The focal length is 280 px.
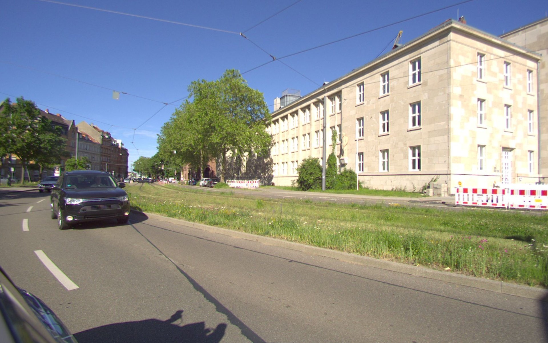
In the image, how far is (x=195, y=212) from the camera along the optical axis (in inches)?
374

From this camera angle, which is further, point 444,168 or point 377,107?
point 377,107

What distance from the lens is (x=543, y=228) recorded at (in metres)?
6.66

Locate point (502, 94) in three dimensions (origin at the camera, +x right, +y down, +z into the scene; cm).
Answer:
(1895, -601, 2322)

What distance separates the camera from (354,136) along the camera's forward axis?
2999 cm

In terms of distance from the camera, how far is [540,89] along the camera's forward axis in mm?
25475

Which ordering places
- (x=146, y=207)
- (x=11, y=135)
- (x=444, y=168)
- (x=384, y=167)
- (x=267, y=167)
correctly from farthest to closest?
(x=267, y=167) > (x=11, y=135) > (x=384, y=167) > (x=444, y=168) > (x=146, y=207)

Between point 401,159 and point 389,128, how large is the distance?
3.00 meters

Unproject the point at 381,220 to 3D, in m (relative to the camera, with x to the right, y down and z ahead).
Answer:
(3.43, 1.50, 8.74)

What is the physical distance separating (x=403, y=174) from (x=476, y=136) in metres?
5.83

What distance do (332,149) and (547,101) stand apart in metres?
19.6

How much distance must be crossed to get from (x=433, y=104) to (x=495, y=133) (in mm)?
5896

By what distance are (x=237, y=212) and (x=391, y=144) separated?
19439mm

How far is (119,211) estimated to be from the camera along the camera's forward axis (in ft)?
29.7

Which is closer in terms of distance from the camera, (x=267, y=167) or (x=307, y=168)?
(x=307, y=168)

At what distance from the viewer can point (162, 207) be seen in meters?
11.1

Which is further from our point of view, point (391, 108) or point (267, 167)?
point (267, 167)

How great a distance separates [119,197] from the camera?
9.24 metres

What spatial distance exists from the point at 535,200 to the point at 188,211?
16615 mm

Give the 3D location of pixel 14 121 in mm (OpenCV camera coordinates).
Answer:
(-30667, -5667, 34258)

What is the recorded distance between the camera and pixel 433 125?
71.4 ft

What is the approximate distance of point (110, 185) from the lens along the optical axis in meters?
10.00

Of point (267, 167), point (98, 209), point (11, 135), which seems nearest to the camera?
point (98, 209)
